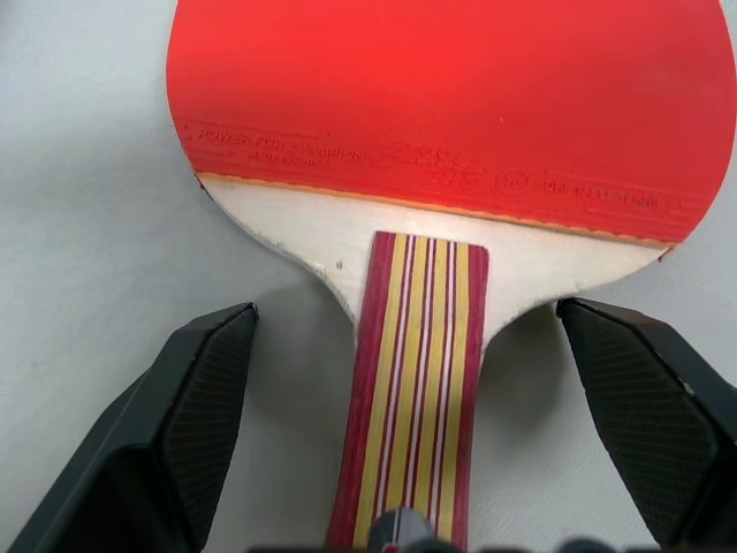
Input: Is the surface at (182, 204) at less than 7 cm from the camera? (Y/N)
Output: N
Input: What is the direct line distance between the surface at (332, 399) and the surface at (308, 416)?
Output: 7 mm
